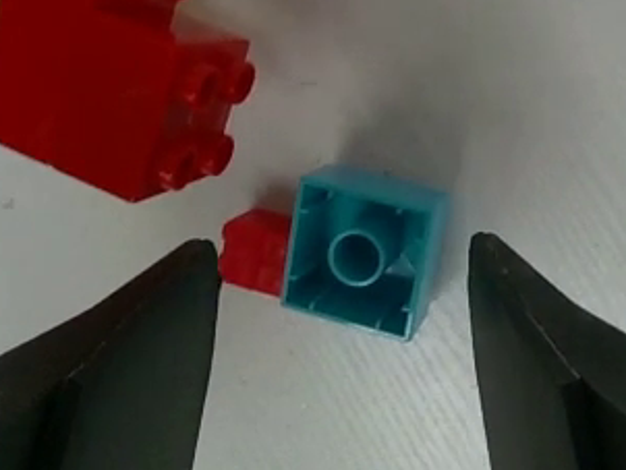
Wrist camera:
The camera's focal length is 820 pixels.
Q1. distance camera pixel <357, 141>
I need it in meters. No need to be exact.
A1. 0.20 m

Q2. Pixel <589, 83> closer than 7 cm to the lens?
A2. no

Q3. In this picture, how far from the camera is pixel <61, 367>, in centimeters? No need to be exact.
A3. 9 cm

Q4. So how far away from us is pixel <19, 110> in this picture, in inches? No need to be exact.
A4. 6 in

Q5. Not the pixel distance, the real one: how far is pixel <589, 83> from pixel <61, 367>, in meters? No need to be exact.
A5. 0.13 m

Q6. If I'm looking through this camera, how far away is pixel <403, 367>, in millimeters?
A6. 209 mm

